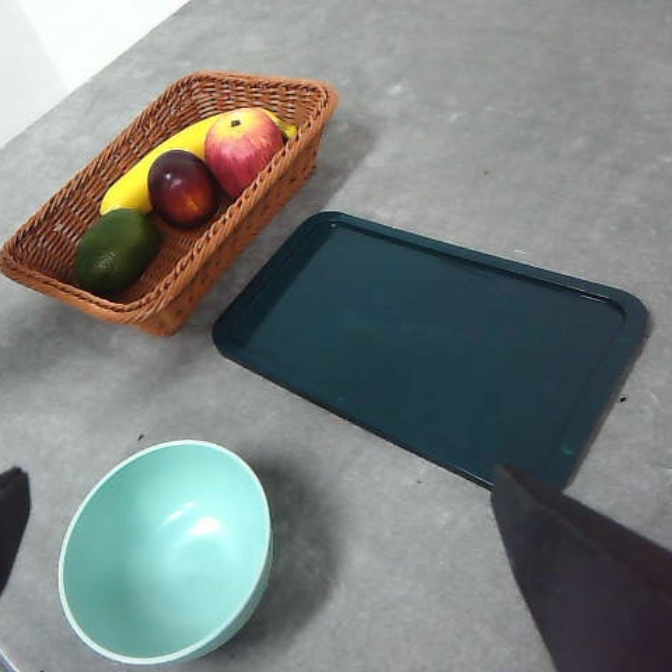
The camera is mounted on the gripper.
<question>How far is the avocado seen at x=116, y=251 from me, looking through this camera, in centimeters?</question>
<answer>Roughly 52.6 cm from the viewpoint.</answer>
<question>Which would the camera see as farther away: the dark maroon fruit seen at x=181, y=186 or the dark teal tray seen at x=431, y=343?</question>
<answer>That's the dark maroon fruit.</answer>
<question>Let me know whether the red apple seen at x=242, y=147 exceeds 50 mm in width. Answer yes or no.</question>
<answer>Yes.</answer>
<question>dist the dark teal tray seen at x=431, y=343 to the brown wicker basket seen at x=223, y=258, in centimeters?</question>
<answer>That's roughly 18.0 cm.</answer>
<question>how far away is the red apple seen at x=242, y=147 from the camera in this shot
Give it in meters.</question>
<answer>The camera is 0.524 m from the red apple seen at x=242, y=147.</answer>
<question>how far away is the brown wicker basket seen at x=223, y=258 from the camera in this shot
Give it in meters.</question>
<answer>That's 0.510 m.</answer>
